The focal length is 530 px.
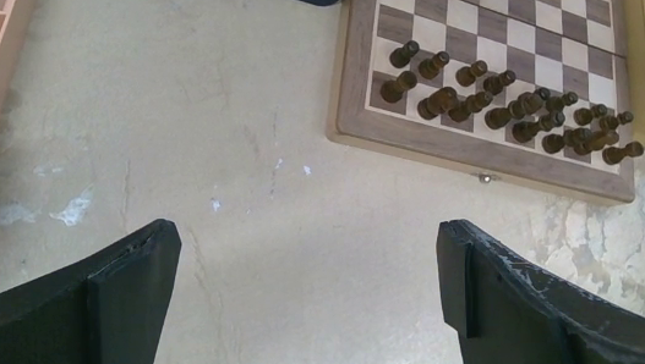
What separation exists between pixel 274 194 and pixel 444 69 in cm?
17.2

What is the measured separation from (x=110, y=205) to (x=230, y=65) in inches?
5.11

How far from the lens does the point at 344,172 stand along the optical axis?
1.317 feet

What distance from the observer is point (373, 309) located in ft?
1.275

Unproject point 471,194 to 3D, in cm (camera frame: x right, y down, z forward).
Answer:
(12.4, 1.0, 43.5)

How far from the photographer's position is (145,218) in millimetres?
349

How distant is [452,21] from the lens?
1.417ft

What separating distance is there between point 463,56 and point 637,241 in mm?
247

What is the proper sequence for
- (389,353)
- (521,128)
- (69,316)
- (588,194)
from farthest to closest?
(588,194)
(521,128)
(389,353)
(69,316)

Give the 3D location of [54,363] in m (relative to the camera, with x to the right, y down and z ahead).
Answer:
(-0.042, 0.029, 0.087)

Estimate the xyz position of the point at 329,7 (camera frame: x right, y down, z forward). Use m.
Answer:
(0.006, -0.144, 0.424)

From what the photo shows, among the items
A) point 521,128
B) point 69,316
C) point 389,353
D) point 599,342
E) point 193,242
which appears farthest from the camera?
point 521,128

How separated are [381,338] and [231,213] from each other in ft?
0.461

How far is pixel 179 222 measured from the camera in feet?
1.166

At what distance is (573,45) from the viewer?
1.553 ft

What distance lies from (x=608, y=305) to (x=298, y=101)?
32.8 cm

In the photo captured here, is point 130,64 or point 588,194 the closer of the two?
point 130,64

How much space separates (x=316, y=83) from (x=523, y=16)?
0.207 m

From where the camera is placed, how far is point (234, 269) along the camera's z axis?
1.187 feet

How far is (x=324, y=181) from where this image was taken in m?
0.395

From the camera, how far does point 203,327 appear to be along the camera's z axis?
34.9 cm

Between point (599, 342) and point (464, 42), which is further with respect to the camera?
point (464, 42)
